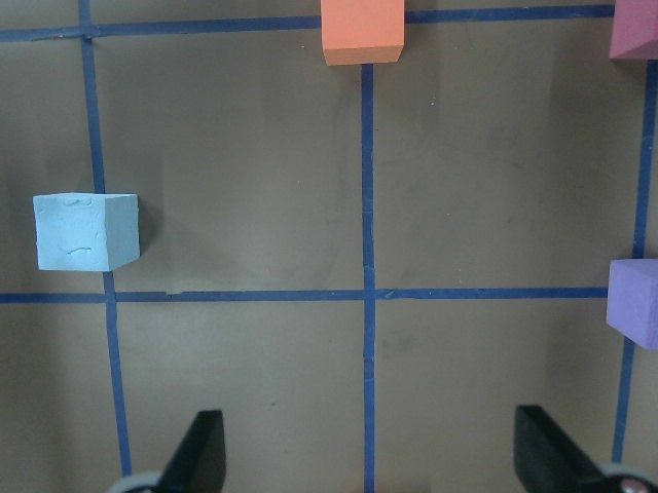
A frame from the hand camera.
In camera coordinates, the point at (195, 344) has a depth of 46 centimetres.
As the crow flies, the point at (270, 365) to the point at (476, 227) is 23 centimetres.
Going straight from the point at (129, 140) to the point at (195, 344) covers 20 centimetres.
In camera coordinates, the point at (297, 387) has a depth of 46 centimetres.
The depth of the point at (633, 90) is 40 centimetres.
